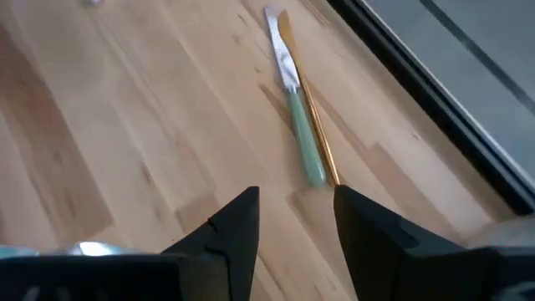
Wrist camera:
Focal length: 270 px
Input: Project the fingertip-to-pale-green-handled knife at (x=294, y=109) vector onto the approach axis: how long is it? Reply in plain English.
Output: The along-axis distance from the fingertips to the pale-green-handled knife at (x=294, y=109) works out to 18.3 centimetres.
